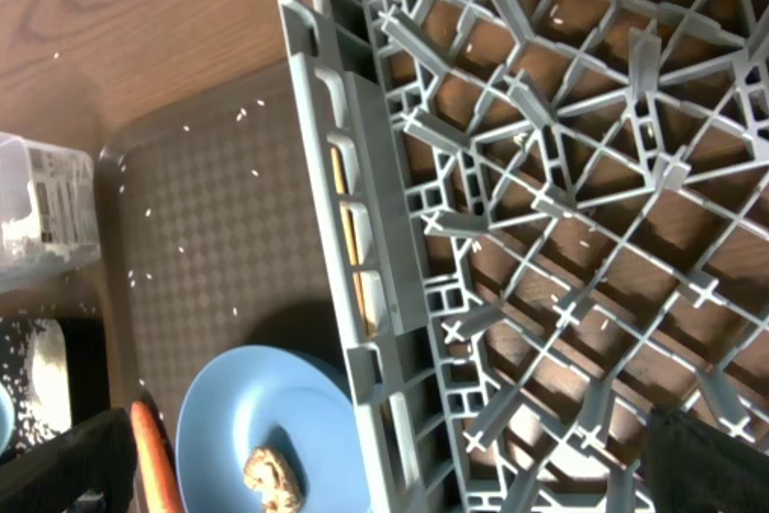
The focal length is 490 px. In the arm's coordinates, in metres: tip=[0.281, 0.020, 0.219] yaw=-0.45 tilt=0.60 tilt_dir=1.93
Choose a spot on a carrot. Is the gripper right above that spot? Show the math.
Carrot: at (162, 498)
Spot straight below the gripper: (556, 319)
Offset right in the image ≈ -0.335 m
Offset up in the image ≈ -0.182 m
Image right, in the arm's axes = (cos(yaw), sin(yaw)) = (cos(-0.45), sin(-0.45)) = (0.900, -0.435)
Image up, in the arm's axes = (-sin(yaw), cos(yaw)) = (0.435, 0.900)
Move = offset right × image right + offset up × image up = -0.335 × (0.900, -0.435) + (-0.182) × (0.435, 0.900) = (-0.381, -0.018) m
Goal = tip + move = (0.281, 0.020) + (-0.381, -0.018) = (-0.100, 0.002) m
Distance to move = √((-0.381)² + (-0.018)²) = 0.381 m
Lined up (within 0.02 m)? 0.381 ≥ 0.02, so no
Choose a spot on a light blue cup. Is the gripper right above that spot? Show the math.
Light blue cup: at (267, 400)
Spot straight below the gripper: (556, 319)
Offset right in the image ≈ -0.223 m
Offset up in the image ≈ -0.080 m
Image right, in the arm's axes = (cos(yaw), sin(yaw)) = (cos(-0.45), sin(-0.45)) = (0.900, -0.435)
Image up, in the arm's axes = (-sin(yaw), cos(yaw)) = (0.435, 0.900)
Move = offset right × image right + offset up × image up = -0.223 × (0.900, -0.435) + (-0.080) × (0.435, 0.900) = (-0.236, 0.025) m
Goal = tip + move = (0.281, 0.020) + (-0.236, 0.025) = (0.045, 0.045) m
Distance to move = √((-0.236)² + 0.025²) = 0.237 m
Lined up (within 0.02 m)? 0.237 ≥ 0.02, so no
